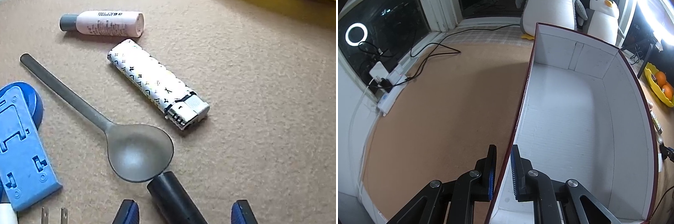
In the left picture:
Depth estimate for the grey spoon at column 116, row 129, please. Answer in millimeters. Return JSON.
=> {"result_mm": 149}
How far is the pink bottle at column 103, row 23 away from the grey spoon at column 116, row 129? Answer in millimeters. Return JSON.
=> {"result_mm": 89}
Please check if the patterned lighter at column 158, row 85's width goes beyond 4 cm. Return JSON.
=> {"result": false}
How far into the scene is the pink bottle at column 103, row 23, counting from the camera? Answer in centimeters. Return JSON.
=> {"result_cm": 17.6}
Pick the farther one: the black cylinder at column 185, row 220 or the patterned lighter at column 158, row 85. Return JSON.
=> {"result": "patterned lighter"}
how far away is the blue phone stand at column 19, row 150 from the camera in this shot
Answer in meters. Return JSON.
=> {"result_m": 0.137}
